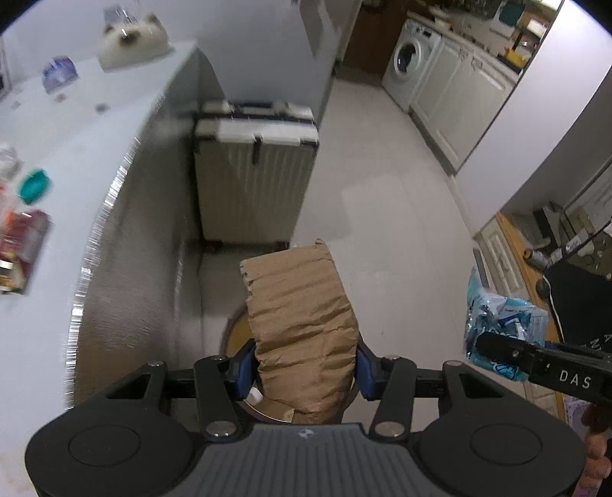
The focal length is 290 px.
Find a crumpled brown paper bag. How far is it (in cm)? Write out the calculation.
Pixel: (302, 317)
Endpoints: (253, 337), (358, 329)
Apparent span = sqrt((358 - 253)**2 + (337 - 329)**2) = 105 px
Actual span ~ 4.8 cm
Distance from the camera = focal length * actual span / apparent span = 290 * 4.8 / 105 = 13.3 cm
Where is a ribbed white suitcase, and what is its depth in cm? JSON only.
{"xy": [254, 184], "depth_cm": 80.9}
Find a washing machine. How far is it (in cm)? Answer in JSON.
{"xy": [411, 57], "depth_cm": 174.1}
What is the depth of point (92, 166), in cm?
26.9
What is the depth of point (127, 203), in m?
0.296
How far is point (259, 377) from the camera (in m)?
0.128
